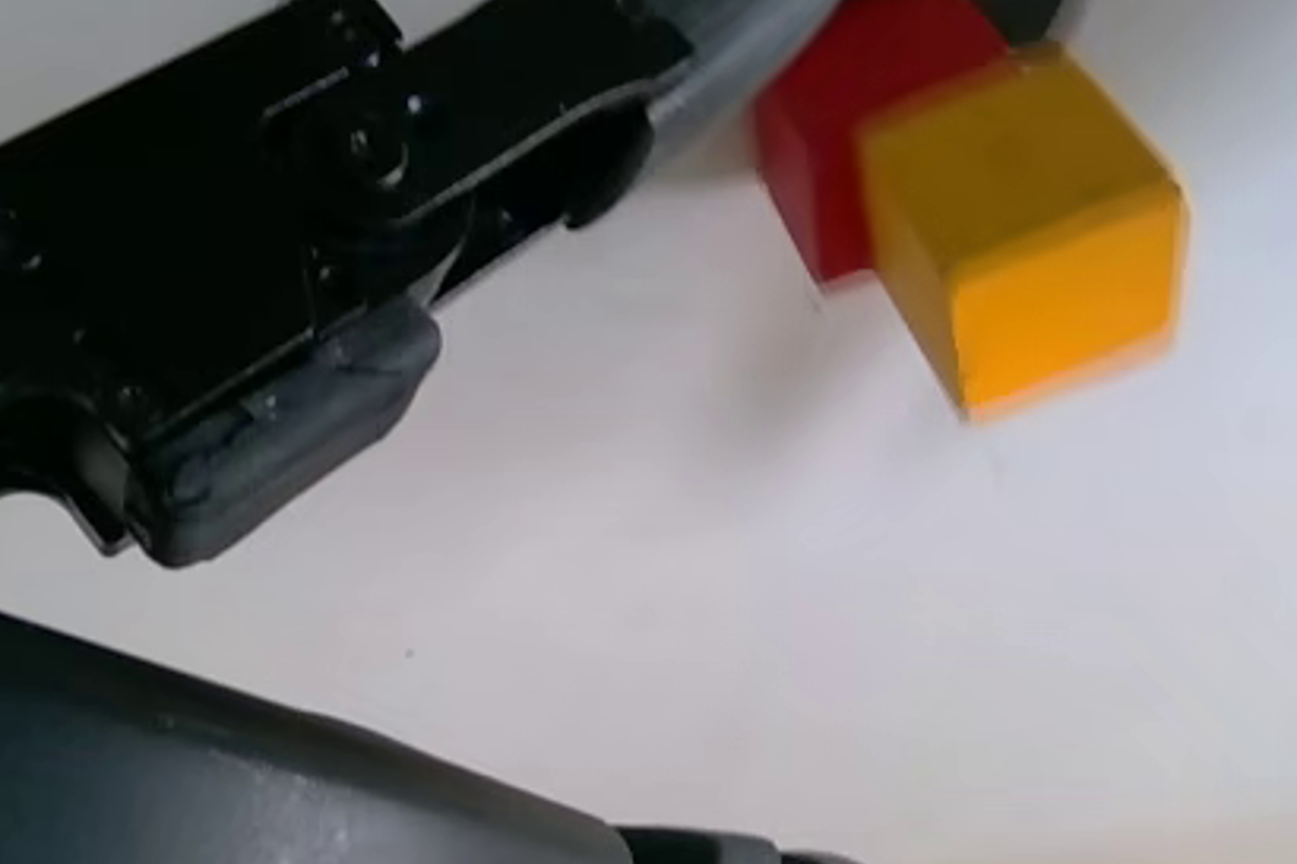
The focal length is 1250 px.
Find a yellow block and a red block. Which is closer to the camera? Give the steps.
Yellow block: at (1026, 213), depth ~ 23.9 cm
Red block: at (906, 30), depth ~ 28.1 cm
Compare the depths: 23.9 < 28.1
Answer: yellow block
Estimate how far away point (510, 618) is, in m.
0.47
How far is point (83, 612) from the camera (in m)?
0.42
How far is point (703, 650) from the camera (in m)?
0.52
